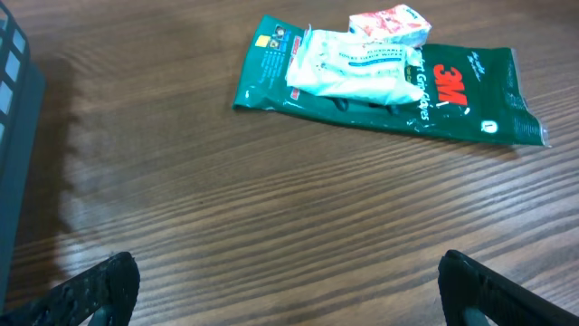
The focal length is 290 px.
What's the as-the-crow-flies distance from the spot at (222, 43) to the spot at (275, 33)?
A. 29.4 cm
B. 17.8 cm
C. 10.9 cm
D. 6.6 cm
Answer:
D
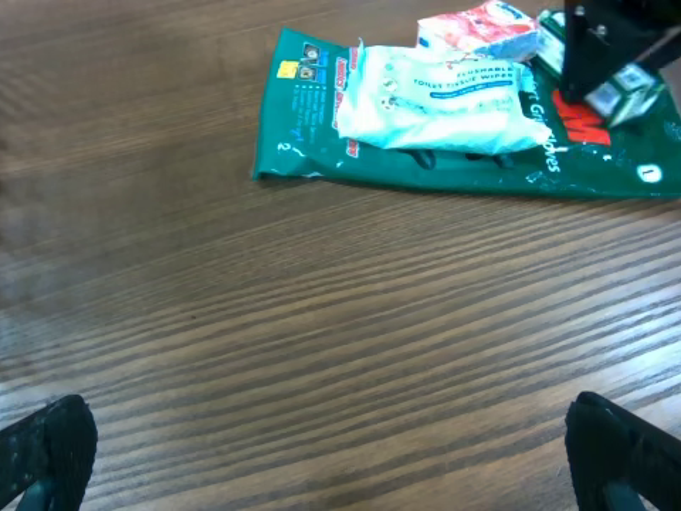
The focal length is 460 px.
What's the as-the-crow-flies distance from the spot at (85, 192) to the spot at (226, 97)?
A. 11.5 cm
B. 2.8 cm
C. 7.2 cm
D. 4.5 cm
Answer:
A
